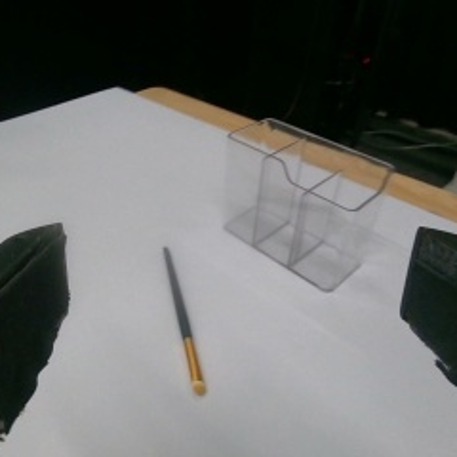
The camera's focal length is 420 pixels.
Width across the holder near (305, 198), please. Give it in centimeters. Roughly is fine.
about 13cm

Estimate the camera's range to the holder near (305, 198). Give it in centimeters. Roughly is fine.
about 32cm

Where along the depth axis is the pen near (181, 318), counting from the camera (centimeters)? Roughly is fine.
about 32cm

